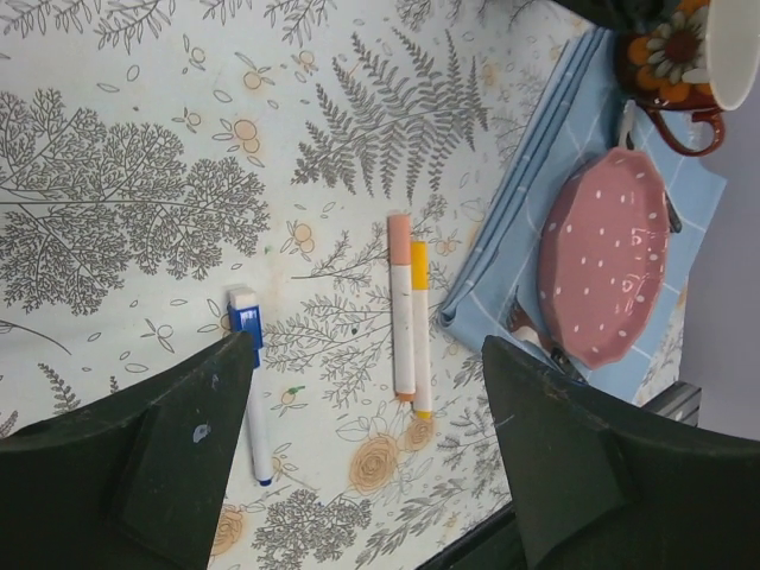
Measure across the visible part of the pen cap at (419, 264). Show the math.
Physical size ≈ 3.0 cm
Endpoints: (419, 241), (419, 289)
Size in the image = 289 - 241 = 48 px
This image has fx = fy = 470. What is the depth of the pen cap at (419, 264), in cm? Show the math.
Distance from the camera = focal length * physical size / size in the image = 470 * 3.0 / 48 = 29.4 cm
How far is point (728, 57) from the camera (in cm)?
38.0
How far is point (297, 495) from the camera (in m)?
0.28
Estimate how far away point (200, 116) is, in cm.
21.5
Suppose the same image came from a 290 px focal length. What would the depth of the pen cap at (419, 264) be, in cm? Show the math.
Distance from the camera = focal length * physical size / size in the image = 290 * 3.0 / 48 = 18.1 cm
